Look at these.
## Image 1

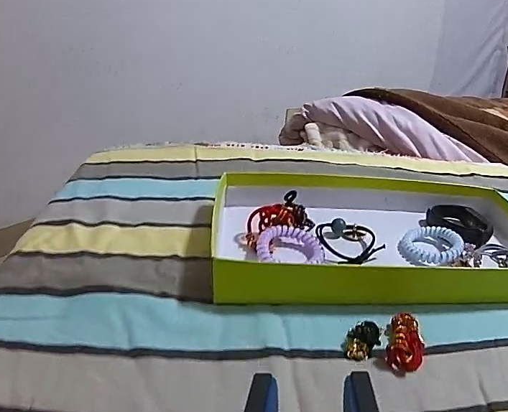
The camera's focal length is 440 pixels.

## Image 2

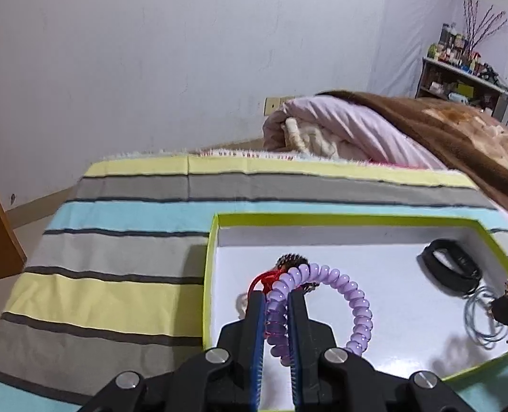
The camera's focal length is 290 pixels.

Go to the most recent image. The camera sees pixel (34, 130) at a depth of 86 centimetres.
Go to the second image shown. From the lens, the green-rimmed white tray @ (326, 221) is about 24 centimetres away.
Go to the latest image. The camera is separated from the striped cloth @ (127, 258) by 22 centimetres.
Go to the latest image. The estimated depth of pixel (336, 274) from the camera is 13 centimetres.
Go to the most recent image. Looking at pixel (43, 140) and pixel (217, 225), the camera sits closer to pixel (217, 225).
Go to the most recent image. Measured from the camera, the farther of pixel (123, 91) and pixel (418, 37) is pixel (418, 37).
